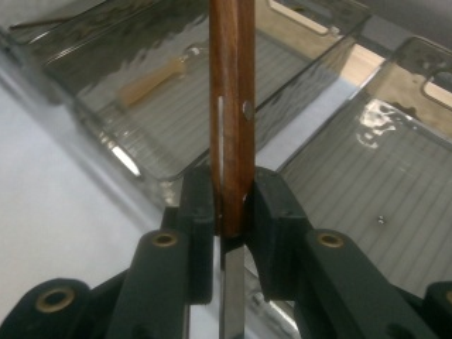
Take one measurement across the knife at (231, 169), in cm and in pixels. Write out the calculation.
Real size: about 1.1 cm
Endpoints: (212, 169), (253, 169)
Size in pixels = 253 - 212 = 41 px
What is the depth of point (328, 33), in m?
0.330
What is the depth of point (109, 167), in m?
0.281
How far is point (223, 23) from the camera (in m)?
0.074
